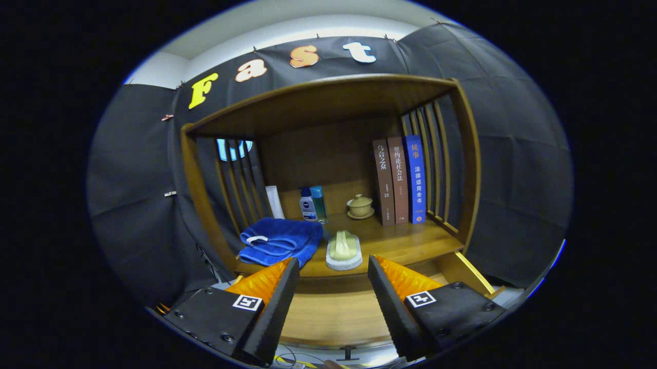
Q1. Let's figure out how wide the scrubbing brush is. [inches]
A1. 2.8

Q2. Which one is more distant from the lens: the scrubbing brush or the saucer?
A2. saucer

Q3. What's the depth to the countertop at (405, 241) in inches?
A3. 13.6

